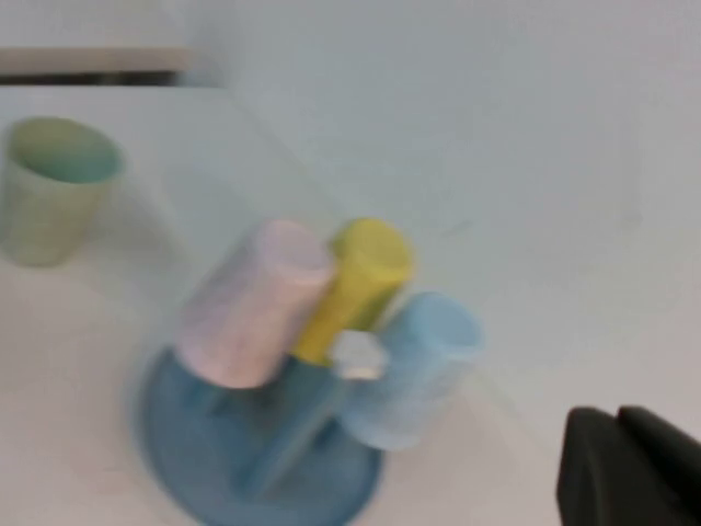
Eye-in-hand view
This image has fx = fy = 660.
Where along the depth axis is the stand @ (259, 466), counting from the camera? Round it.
Approx. 0.42 m.

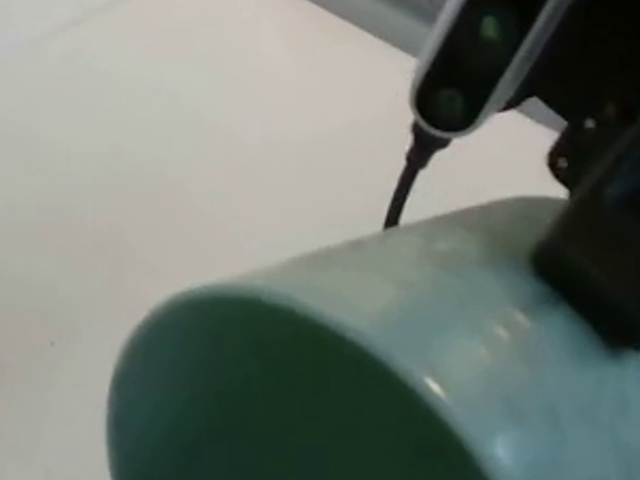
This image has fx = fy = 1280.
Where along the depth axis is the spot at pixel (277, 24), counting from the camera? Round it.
Approx. 1.06 m.

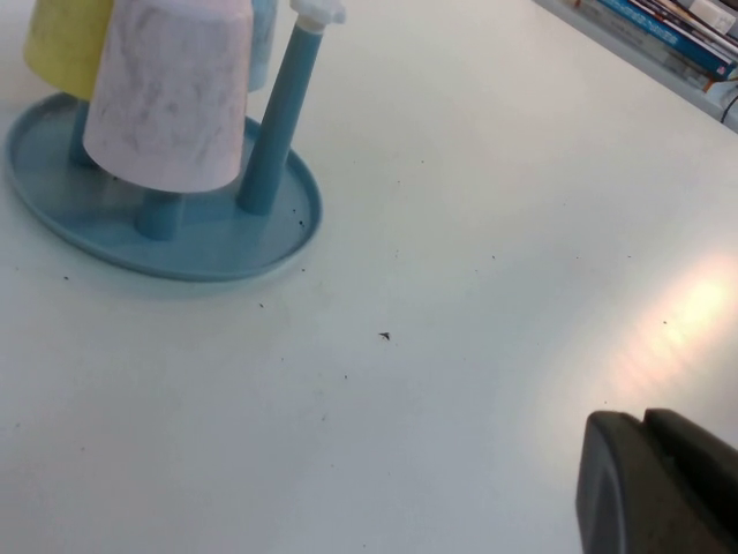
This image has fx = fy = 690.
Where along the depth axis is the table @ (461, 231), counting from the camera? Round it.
Approx. 0.54 m.

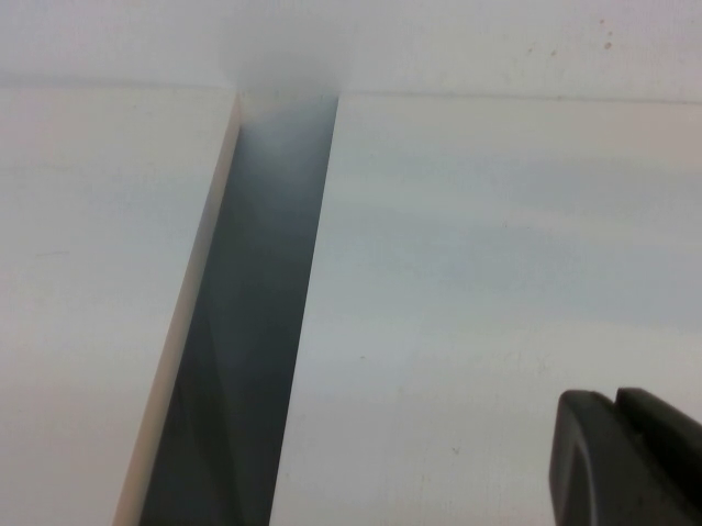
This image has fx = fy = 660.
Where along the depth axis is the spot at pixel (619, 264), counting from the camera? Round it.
Approx. 0.45 m.

